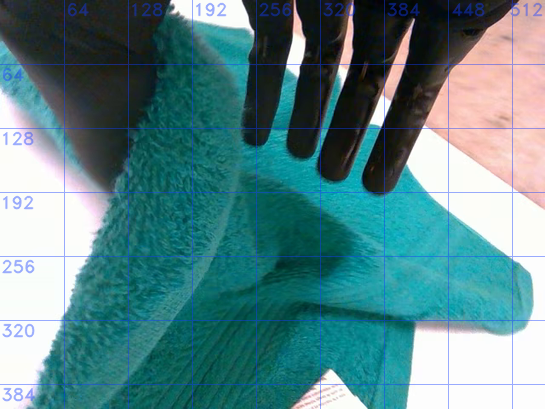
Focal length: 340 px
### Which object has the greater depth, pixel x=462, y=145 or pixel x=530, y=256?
Pixel x=462, y=145 is further away.

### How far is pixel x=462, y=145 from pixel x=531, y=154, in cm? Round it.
approx 10 centimetres

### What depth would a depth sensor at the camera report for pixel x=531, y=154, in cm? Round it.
Depth: 52 centimetres.

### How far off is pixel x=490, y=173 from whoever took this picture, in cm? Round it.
About 56 centimetres.

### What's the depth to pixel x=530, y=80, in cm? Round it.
50 centimetres.

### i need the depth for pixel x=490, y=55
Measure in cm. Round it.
About 52 centimetres from the camera.

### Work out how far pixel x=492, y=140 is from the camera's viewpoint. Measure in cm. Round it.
The depth is 55 centimetres.

